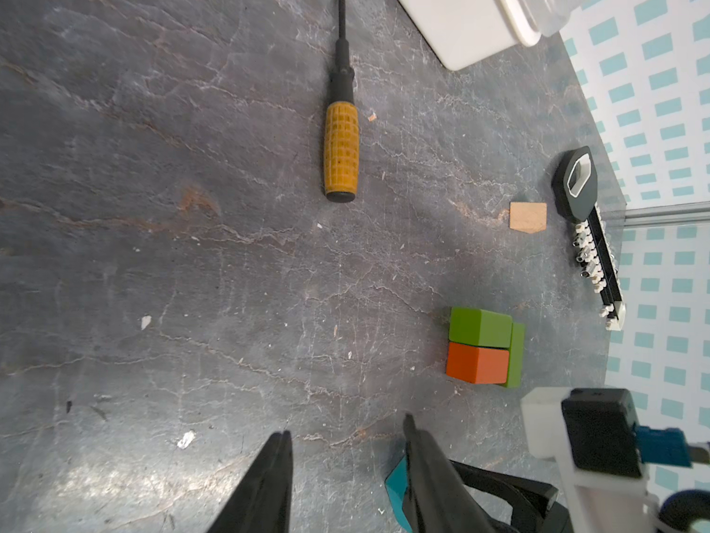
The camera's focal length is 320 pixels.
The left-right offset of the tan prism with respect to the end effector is 210 mm to the right.
